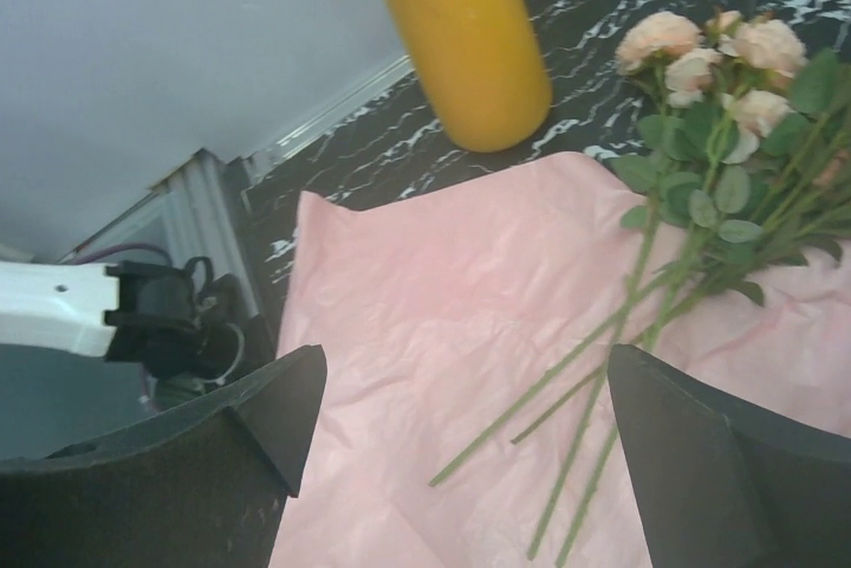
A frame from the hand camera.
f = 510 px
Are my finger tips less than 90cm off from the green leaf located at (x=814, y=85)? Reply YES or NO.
YES

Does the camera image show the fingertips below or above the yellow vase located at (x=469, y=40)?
Below

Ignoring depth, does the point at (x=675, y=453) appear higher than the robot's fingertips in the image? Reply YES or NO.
NO

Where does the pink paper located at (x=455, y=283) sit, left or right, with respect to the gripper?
Left

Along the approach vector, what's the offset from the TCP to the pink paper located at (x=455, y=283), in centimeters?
Approximately 23.9cm

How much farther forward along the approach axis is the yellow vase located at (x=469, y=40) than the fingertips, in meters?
Approximately 0.340m

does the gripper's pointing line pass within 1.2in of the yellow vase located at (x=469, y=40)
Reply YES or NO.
NO

